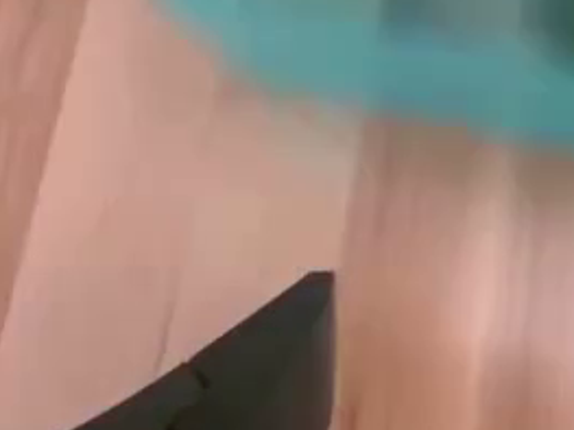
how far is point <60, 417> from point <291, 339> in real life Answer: roughly 15 cm
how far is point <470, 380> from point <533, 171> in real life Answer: roughly 7 cm
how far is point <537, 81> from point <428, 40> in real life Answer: roughly 4 cm
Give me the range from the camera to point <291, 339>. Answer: 8 cm.
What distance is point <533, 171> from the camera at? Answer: The camera is 21 cm from point <533, 171>.
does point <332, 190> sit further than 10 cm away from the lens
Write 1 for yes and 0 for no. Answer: 1
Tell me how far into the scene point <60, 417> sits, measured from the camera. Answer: The depth is 21 cm.
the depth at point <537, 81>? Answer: Roughly 21 cm from the viewpoint.
